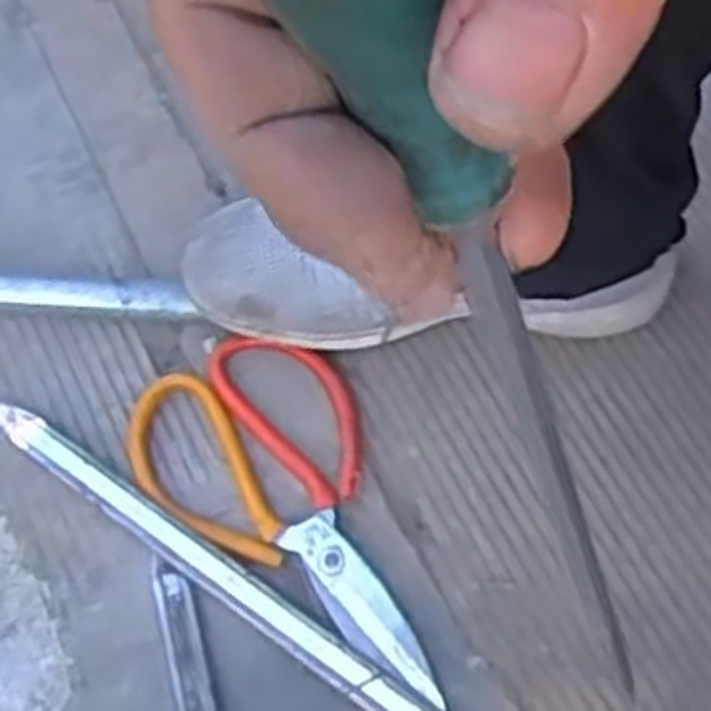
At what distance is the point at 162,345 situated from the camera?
2.100ft

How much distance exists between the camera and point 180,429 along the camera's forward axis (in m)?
0.622

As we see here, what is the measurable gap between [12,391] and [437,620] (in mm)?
237

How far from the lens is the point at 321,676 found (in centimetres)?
57.1

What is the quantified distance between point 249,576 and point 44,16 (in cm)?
35.9

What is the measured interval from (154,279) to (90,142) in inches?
3.93

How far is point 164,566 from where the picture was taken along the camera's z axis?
1.924ft

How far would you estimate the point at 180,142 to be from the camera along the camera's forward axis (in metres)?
0.677

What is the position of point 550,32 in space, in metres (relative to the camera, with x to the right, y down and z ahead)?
(0.020, -0.033, 0.124)

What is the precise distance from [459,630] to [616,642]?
2.92 inches

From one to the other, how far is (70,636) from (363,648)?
5.30 inches

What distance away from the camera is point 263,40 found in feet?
0.511

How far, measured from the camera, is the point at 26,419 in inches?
24.11

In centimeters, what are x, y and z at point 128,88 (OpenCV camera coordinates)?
(-13.1, -15.4, 69.8)

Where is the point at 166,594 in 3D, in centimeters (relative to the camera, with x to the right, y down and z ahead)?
(-8.7, 10.8, 58.2)

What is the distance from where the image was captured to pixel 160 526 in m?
0.591

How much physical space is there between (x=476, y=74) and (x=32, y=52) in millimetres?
636

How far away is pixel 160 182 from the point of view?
0.673 metres
